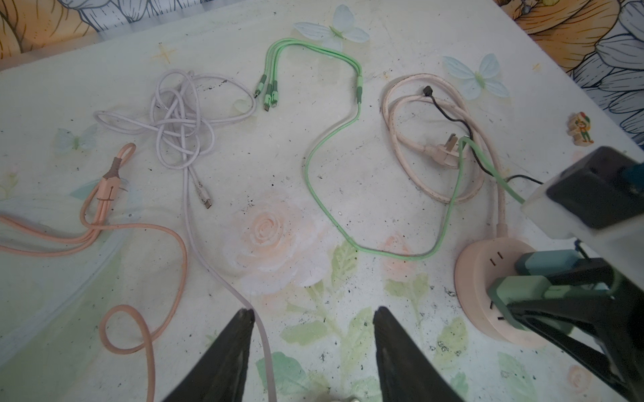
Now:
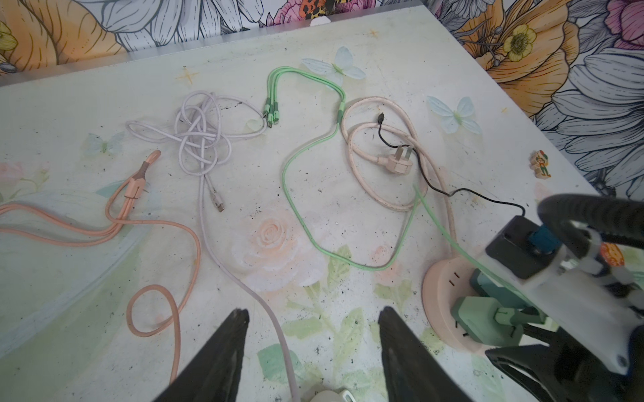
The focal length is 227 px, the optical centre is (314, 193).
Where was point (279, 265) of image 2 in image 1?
[276, 265]
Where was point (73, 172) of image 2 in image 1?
[45, 174]
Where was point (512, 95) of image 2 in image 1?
[545, 48]
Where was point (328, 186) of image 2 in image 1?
[329, 171]
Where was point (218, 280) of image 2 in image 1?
[209, 284]
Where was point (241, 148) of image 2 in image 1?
[228, 134]
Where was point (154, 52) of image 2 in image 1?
[128, 29]
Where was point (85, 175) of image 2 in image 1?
[57, 176]
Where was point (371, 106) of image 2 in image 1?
[376, 74]
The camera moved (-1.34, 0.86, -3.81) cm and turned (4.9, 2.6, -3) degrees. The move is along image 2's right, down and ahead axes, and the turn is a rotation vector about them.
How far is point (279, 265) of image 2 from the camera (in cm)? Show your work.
Match in image 1: (276, 265)
Lens distortion: small
Corrected for the turn = (276, 265) rotated by (-4.9, -2.6, 3) degrees = (260, 285)
Disparity in y = 285 - 265 = 20 px
Pixels from centre = 285 - 193 = 92 px
Depth = (focal length · move down - pixels from centre · move ahead) / disparity = (227 · 0.86 - 92 · (-3.81)) / 20 = (195.22 - (-350.52)) / 20 = 545.74 / 20 = 27.3 cm
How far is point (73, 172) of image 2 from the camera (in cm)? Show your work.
Match in image 1: (45, 174)
Lens distortion: small
Corrected for the turn = (45, 174) rotated by (-4.9, -2.6, 3) degrees = (22, 178)
Disparity in x = 22 - 73 = -51 px
Pixels from centre = 22 - 314 = -292 px
Depth = (focal length · move right - pixels from centre · move ahead) / disparity = (227 · (-1.34) - (-292) · (-3.81)) / (-51) = (-304.18 - 1112.52) / (-51) = -1416.7 / (-51) = 27.8 cm
